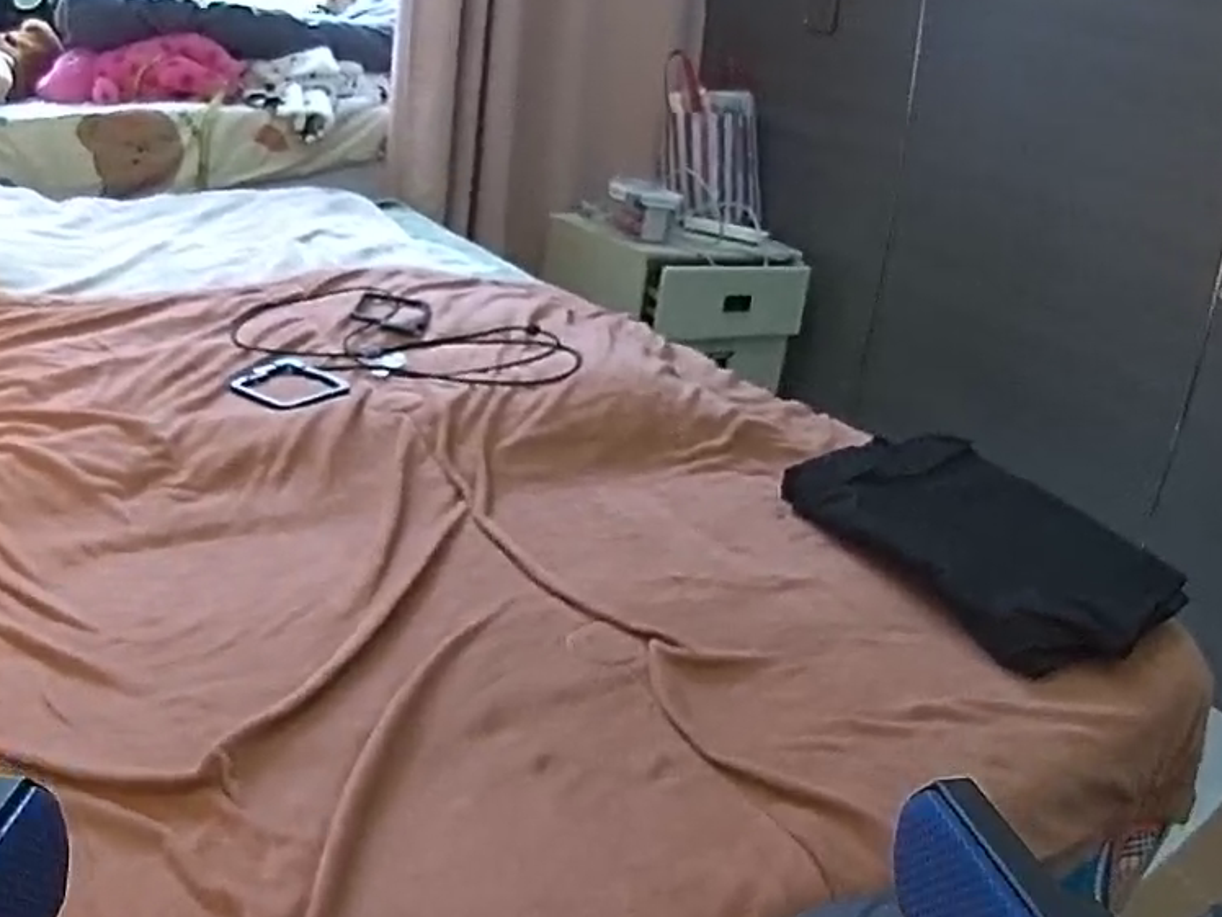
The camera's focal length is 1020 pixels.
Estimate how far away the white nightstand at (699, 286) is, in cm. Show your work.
Actual size ≈ 52.8 cm
Opposite edges: (551, 227), (800, 326)
Apparent size = √((800 − 551)² + (326 − 227)²) = 268 px
Depth = focal length × actual size / apparent size = 1020 × 52.8 / 268 = 201.0 cm
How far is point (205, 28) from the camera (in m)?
1.859
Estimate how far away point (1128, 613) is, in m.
0.611
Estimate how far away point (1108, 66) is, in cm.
124.6
